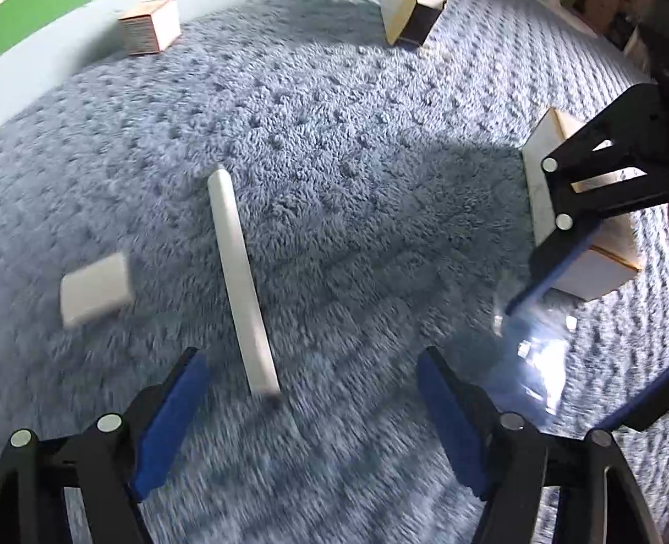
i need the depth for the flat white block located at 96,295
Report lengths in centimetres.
About 13.6 cm
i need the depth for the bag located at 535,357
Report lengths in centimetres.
About 15.1 cm
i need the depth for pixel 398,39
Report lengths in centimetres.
About 24.6 cm
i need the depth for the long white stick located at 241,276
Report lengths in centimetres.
About 14.9 cm
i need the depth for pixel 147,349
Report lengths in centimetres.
About 13.3 cm
